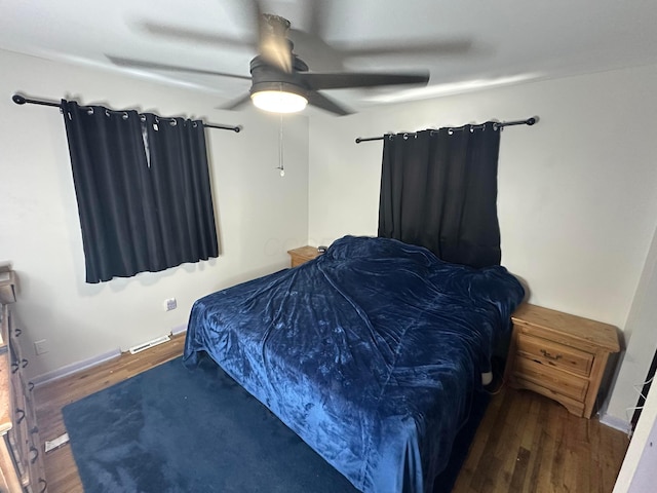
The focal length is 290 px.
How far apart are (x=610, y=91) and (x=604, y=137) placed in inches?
11.0

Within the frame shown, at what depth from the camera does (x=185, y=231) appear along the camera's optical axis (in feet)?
8.84

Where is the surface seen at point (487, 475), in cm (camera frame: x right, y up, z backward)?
(85, -123, -159)

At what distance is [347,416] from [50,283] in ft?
7.55

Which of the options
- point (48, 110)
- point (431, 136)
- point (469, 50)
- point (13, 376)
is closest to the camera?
point (13, 376)

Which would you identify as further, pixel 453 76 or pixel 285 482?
pixel 453 76

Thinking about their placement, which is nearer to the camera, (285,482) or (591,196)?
(285,482)

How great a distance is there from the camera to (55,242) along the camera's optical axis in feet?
6.95

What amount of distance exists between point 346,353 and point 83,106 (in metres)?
2.43

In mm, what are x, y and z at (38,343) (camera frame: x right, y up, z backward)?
(-2107, -705, -2141)

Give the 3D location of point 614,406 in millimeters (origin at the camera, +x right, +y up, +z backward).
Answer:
(1816, -1014, -1871)

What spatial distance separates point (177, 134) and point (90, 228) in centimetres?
100

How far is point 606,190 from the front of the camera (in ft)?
6.56

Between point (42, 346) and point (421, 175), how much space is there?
3.35 meters

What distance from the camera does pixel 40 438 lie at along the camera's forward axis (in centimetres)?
177

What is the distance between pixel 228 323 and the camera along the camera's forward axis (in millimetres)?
1985

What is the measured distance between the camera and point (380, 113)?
119 inches

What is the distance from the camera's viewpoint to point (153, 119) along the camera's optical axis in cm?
234

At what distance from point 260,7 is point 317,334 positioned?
164 centimetres

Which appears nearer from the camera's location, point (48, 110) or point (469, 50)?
point (469, 50)

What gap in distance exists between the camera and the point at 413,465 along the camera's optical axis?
3.93 ft

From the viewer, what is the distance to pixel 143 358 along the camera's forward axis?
98.7 inches

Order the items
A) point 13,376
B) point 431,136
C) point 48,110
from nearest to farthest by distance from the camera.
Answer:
point 13,376
point 48,110
point 431,136
